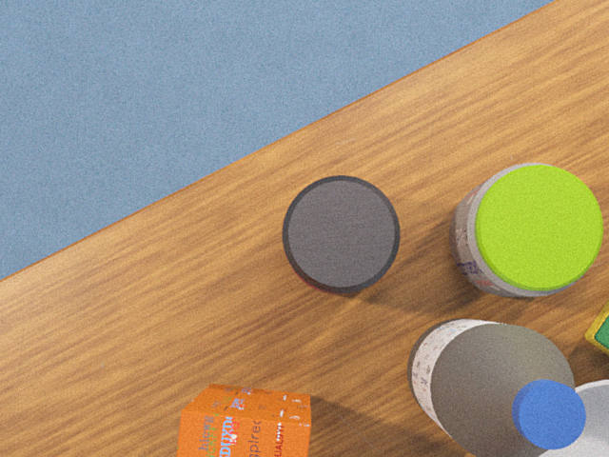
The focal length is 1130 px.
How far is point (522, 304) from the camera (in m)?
0.806
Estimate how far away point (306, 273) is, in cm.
69.7
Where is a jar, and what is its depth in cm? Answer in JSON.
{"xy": [526, 231], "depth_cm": 69.2}
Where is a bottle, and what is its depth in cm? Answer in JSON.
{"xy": [496, 387], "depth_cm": 56.7}
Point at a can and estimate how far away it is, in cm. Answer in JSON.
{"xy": [341, 234], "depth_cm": 69.9}
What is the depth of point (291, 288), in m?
0.807
